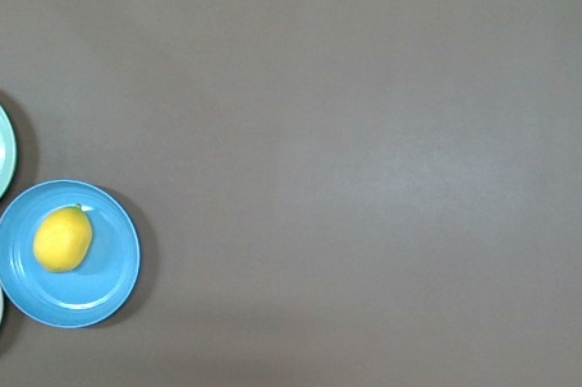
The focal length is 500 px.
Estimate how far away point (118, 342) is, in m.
0.680
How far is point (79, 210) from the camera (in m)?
0.638
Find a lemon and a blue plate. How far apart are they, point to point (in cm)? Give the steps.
Lemon: pixel (62, 242), depth: about 61.2 cm
Blue plate: pixel (81, 296), depth: about 66.7 cm
Offset in the image plane: about 7.3 cm
Depth offset = 66.7 - 61.2 = 5.5 cm
Distance = sqrt(offset in the image plane^2 + depth offset^2) = sqrt(7.3^2 + 5.5^2) = 9.1 cm
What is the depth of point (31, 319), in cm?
67.9
